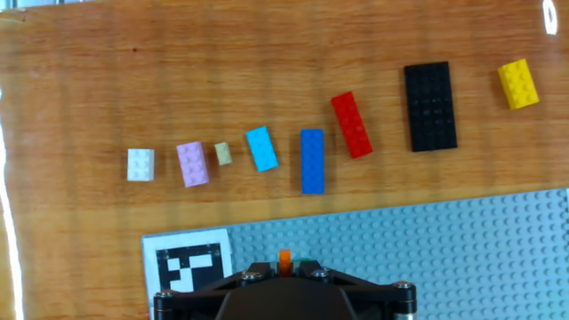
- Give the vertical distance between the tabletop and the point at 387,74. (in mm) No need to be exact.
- 0 millimeters
